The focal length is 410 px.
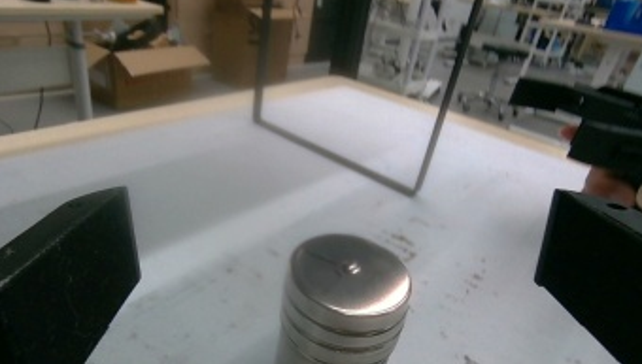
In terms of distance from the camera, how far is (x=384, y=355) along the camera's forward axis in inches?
5.13

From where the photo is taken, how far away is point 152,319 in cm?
19.7

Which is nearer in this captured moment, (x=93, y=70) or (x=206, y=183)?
(x=206, y=183)

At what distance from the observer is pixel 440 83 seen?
11.396 feet

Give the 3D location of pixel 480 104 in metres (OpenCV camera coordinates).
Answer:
(1.247, -0.608, 3.306)

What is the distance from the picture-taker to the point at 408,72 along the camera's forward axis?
2708 millimetres

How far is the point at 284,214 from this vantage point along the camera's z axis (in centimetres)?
30.0

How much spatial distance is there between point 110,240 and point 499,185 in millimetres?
396

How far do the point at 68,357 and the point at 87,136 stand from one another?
35.2 cm

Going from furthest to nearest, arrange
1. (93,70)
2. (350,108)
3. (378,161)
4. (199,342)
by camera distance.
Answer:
(93,70) → (350,108) → (378,161) → (199,342)

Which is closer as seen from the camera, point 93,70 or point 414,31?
point 93,70

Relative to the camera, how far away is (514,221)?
1.143 feet

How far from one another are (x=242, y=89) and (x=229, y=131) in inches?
98.23

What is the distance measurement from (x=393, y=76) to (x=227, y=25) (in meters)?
1.149

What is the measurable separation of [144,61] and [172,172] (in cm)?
198.3

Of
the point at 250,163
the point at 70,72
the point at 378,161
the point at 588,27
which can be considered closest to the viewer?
the point at 250,163

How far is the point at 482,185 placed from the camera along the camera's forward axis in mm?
400

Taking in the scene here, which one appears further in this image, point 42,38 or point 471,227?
point 42,38

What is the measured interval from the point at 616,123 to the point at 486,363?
0.209 metres

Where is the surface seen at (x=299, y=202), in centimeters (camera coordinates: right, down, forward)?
(-1.7, 1.6, 31.8)

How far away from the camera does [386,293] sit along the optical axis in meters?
0.126

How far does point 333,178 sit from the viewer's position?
36.4 cm

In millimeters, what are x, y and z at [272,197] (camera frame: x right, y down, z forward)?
(-38, 12, 319)
